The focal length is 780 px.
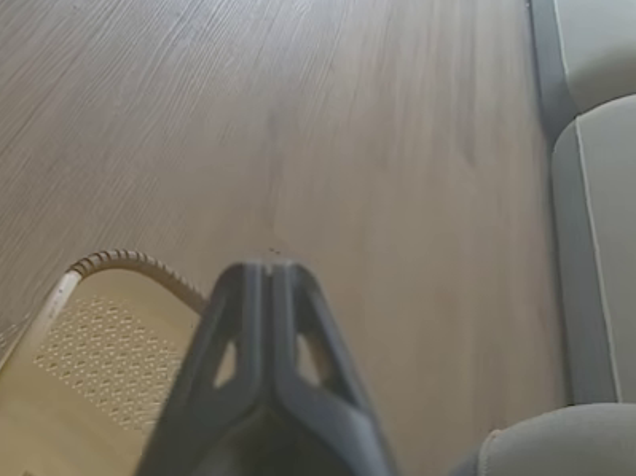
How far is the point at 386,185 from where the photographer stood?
3.854ft

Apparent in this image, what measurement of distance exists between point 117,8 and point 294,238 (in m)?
0.33

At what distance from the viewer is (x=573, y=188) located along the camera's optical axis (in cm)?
167.1

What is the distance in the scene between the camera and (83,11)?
0.78 m

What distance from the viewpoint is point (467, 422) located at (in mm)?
1088

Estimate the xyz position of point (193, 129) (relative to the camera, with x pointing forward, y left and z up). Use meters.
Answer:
(0.852, 0.140, 0.121)

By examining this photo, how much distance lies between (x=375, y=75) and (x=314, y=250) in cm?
45.4

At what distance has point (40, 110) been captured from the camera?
683mm

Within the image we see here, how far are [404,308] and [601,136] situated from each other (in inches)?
34.10

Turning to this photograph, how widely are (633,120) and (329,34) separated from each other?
0.80 m

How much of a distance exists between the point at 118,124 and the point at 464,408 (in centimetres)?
63.0

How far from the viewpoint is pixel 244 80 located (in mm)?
970

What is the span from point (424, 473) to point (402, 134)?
56.8 centimetres

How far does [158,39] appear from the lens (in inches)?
33.91

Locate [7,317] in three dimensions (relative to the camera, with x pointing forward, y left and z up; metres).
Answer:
(0.576, 0.234, -0.059)

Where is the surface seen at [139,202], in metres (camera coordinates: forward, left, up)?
(0.741, 0.174, 0.035)

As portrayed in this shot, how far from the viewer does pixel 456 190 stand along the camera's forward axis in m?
1.38

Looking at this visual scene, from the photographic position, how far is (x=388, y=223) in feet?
3.70
